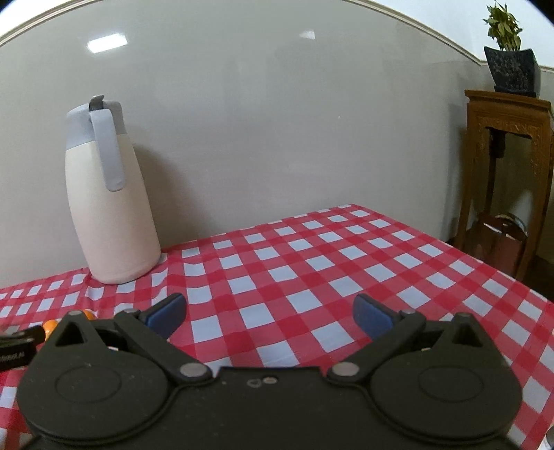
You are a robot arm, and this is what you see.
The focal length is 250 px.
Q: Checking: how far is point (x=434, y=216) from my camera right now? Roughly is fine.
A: 763 mm
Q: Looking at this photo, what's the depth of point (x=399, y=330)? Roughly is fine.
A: 72 mm
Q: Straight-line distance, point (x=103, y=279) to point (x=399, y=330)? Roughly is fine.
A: 384 mm
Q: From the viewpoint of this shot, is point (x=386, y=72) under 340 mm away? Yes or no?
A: no
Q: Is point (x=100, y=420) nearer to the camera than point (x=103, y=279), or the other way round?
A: point (x=100, y=420)
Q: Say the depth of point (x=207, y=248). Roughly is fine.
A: 421 mm
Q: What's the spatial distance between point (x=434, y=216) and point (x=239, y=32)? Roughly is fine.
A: 805 mm
